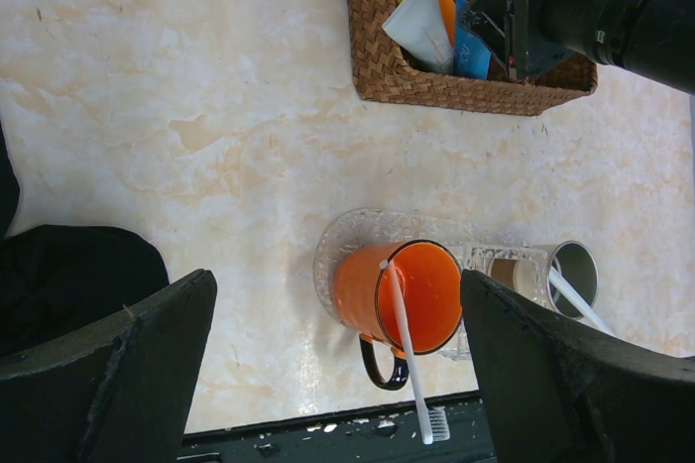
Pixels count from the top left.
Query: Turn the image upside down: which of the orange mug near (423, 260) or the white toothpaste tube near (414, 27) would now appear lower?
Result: The white toothpaste tube
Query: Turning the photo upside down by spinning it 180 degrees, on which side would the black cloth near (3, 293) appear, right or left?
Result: Right
